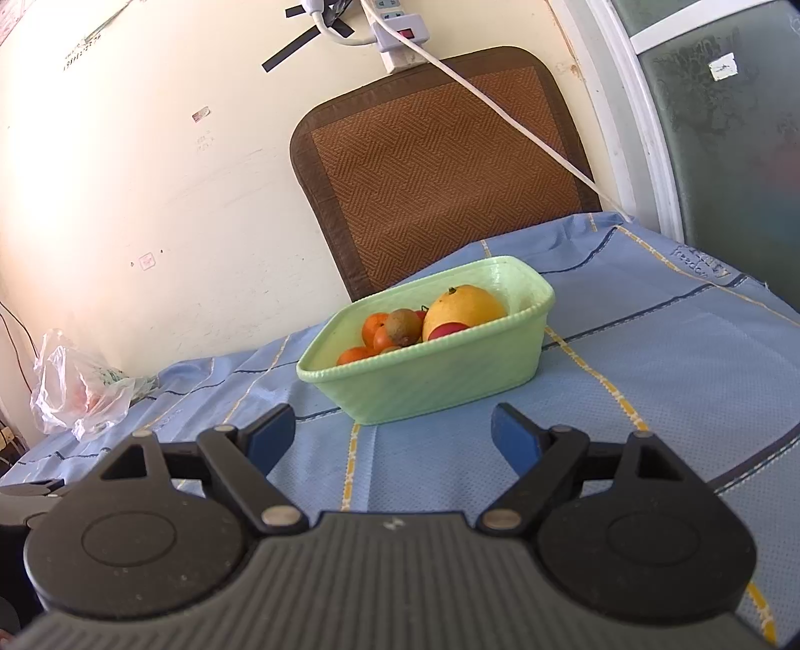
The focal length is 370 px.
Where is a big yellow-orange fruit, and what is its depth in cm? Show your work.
Position in the image: (470, 305)
Opposite edges: (425, 318), (495, 297)
Size in the image = √((495 − 425)² + (318 − 297)²) = 73 px
Physical size ≈ 5.0 cm
Depth = focal length × physical size / size in the image = 370 × 5.0 / 73 = 25.3 cm
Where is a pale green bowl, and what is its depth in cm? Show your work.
Position in the image: (493, 357)
Opposite edges: (309, 382), (551, 306)
Size in the image = √((551 − 309)² + (382 − 306)²) = 254 px
Physical size ≈ 14.7 cm
Depth = focal length × physical size / size in the image = 370 × 14.7 / 254 = 21.4 cm
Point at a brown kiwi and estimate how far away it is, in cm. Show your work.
Position in the image: (404, 326)
Opposite edges: (389, 336), (419, 318)
Size in the image = √((419 − 389)² + (336 − 318)²) = 35 px
Physical size ≈ 2.5 cm
Depth = focal length × physical size / size in the image = 370 × 2.5 / 35 = 26.4 cm
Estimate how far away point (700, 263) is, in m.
0.257
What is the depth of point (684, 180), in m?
0.322
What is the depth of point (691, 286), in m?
0.236
